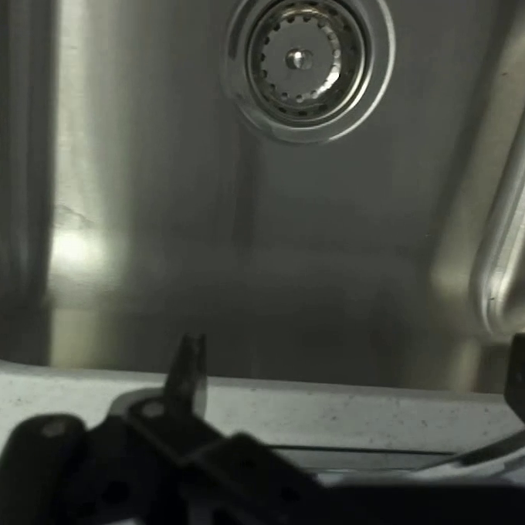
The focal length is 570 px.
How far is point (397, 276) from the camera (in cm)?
44.9
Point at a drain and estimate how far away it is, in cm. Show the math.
Location: (310, 47)
Edges: (225, 71), (390, 71)
Span in the image = 390 - 225 = 165 px
Physical span: about 11.5 cm
Depth = focal length * physical span / span in the image = 570 * 11.5 / 165 = 39.7 cm
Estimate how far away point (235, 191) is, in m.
0.413
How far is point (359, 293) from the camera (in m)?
0.449
